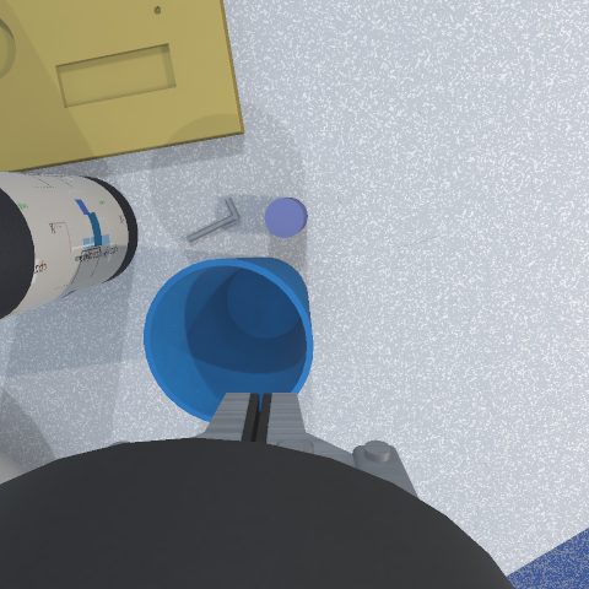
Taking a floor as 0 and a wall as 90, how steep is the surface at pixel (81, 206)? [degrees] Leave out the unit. 90
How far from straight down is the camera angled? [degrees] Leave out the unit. 13
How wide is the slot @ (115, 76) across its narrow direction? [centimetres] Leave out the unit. 2.4
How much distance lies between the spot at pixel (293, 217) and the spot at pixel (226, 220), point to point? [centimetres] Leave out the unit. 4.8
